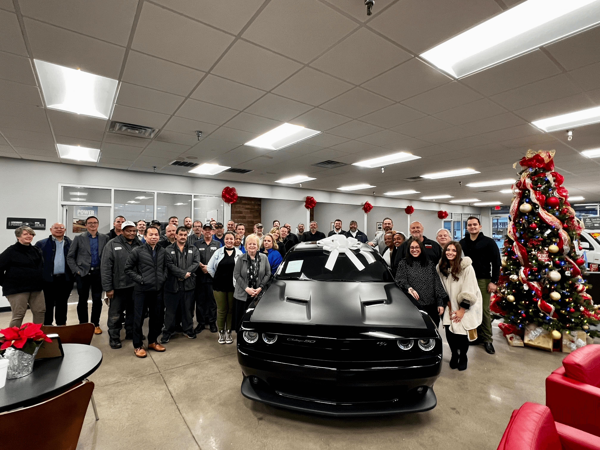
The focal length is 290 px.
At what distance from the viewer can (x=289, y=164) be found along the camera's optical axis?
657cm

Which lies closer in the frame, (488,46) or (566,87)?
(488,46)

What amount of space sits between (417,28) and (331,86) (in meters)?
1.02

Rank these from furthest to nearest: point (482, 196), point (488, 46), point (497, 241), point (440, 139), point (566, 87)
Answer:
1. point (497, 241)
2. point (482, 196)
3. point (440, 139)
4. point (566, 87)
5. point (488, 46)

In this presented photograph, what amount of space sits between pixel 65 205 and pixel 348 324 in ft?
23.4

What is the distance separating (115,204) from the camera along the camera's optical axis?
7.00 metres

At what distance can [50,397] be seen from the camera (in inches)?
58.6

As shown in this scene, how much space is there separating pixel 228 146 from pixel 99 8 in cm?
328

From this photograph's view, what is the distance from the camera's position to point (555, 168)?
21.8ft

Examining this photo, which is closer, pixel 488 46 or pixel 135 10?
pixel 135 10

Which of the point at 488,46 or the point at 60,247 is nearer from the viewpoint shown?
the point at 488,46

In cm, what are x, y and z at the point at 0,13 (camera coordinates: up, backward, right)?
(138, -190, -195)

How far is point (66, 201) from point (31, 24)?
5500 mm

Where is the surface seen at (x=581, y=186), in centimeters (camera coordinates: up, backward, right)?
(120, -912, 875)

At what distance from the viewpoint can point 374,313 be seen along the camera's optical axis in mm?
2158

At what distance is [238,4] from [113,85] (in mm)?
1833

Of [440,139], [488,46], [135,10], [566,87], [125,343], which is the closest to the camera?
[135,10]

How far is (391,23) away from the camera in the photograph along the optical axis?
2039mm

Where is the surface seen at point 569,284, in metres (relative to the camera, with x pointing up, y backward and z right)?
(-0.71, -3.50, 3.21)

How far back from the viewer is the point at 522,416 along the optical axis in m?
1.00

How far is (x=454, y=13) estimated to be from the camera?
1.95m

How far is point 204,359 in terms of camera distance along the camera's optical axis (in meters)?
3.18

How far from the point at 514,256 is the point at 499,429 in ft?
8.10
